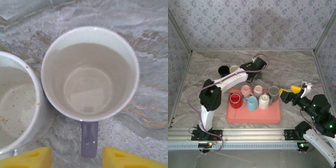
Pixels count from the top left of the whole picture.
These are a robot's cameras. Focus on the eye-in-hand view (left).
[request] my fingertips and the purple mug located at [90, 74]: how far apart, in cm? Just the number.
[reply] 15.3
